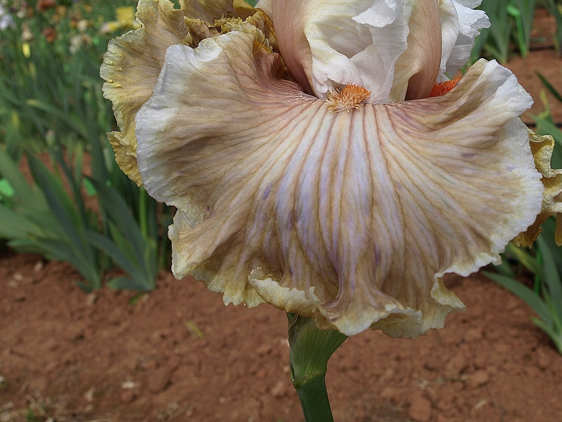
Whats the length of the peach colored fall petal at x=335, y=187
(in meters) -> ~0.111 meters
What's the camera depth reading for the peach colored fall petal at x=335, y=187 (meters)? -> ~0.242 meters
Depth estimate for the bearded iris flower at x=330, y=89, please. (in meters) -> ~0.278 meters
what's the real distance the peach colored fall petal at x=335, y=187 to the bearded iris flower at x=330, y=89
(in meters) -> ~0.045 meters
